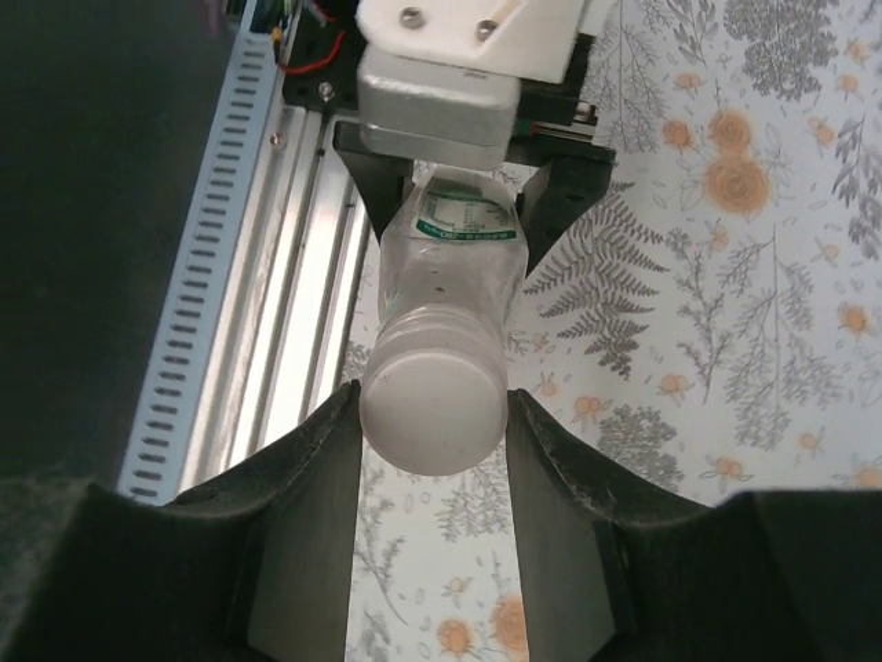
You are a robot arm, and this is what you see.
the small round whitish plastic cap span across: 3.7 cm.
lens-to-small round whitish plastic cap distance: 13.5 cm.
